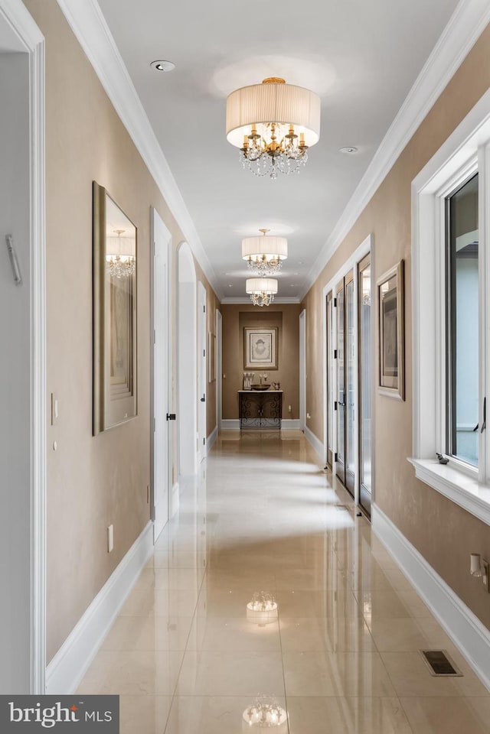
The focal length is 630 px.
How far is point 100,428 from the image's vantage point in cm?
284

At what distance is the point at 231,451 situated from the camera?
9.47 metres

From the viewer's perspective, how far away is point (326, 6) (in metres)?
2.61

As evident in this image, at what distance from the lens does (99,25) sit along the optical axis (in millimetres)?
2678

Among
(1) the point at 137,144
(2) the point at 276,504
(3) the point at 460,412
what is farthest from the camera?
(2) the point at 276,504

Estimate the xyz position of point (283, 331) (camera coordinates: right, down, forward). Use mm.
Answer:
(826, -761, 13375)

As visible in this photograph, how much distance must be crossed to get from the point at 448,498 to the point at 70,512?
1767 mm

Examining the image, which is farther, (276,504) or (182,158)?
(276,504)

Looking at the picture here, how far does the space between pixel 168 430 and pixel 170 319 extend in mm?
924

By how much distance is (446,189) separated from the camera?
337 centimetres

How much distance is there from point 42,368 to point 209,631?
162 cm

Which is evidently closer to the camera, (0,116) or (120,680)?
(0,116)

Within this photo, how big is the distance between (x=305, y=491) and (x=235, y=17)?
4.70 m

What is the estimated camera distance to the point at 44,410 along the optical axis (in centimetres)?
205

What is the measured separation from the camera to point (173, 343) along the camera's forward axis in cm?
550

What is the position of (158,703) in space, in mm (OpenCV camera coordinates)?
(-317, 1237, 2301)

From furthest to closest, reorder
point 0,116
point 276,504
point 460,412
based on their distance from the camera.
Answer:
1. point 276,504
2. point 460,412
3. point 0,116

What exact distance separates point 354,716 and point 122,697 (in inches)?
33.6

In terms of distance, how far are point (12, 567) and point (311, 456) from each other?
7.38 meters

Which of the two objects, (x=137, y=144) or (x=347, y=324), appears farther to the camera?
(x=347, y=324)

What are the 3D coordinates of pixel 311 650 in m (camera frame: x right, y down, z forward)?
(0.29, 1.25, 2.75)

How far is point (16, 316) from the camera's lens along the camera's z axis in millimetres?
1954

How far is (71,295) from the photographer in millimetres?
2465
